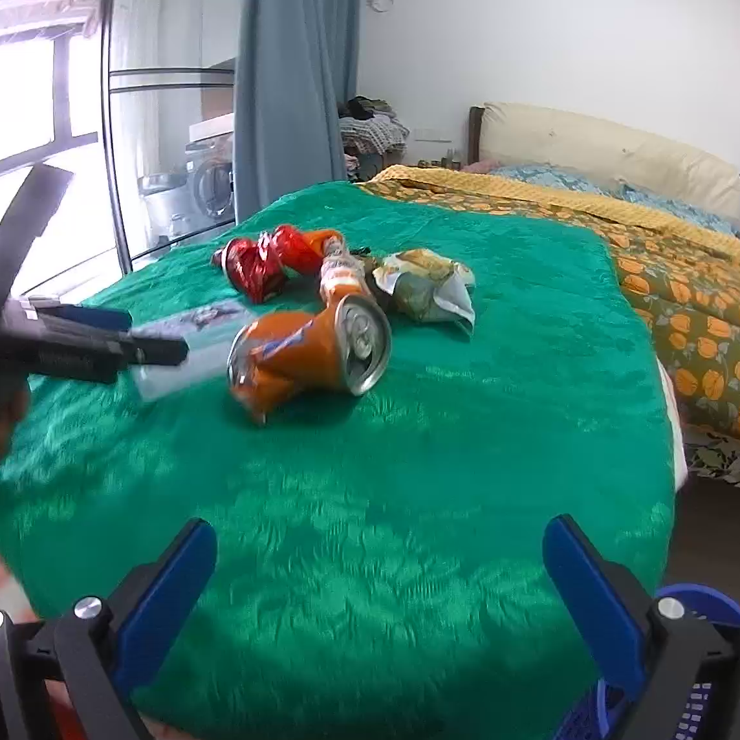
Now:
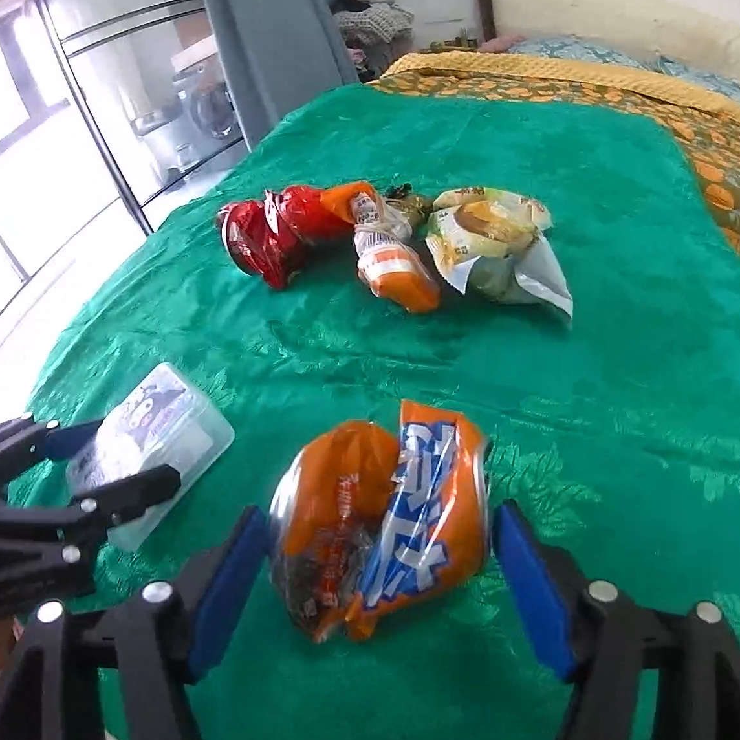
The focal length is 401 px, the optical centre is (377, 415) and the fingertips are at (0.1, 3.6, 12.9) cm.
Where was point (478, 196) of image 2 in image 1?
[416, 249]
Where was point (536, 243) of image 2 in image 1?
[452, 275]
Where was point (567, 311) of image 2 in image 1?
[470, 321]
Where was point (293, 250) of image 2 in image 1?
[274, 274]
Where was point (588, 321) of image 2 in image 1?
[490, 335]
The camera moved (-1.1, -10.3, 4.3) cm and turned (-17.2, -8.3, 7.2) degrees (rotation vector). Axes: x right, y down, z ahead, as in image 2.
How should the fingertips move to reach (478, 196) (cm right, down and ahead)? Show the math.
Match in image 1: (416, 249)
Lens distortion: too large to triangulate
Depth ~ 27.2 cm
Right of the camera ~ 7.9 cm
Down from the camera ~ -17.1 cm
From the fingertips = (right, down, depth) - fingertips = (7.9, -17.1, 27.2) - (0.1, 3.6, 12.9) = (7.8, -20.7, 14.3) cm
Would closing now pinch that exact spot? no
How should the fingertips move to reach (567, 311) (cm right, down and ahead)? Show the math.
Match in image 1: (470, 321)
Lens distortion: noticeable, but triangulation still works here
Without the rotation = (470, 321) rotated by (17.2, 8.3, -7.2) degrees = (528, 153)
Parallax in y = 153 - 311 = -158 px
Pixels from centre = 153 - 415 = -262 px
Depth = (focal length * move down - pixels from centre * move ahead) / parallax = (401 * (-10.3) - (-262) * 4.3) / (-158) = (-4130.3 - (-1126.6)) / (-158) = -3003.7 / (-158) = 19.0 cm
Right of the camera ~ 10.1 cm
Down from the camera ~ -5.5 cm
From the fingertips = (right, down, depth) - fingertips = (10.1, -5.5, 19.0) - (0.1, 3.6, 12.9) = (10.0, -9.1, 6.1) cm
Would closing now pinch that exact spot? no
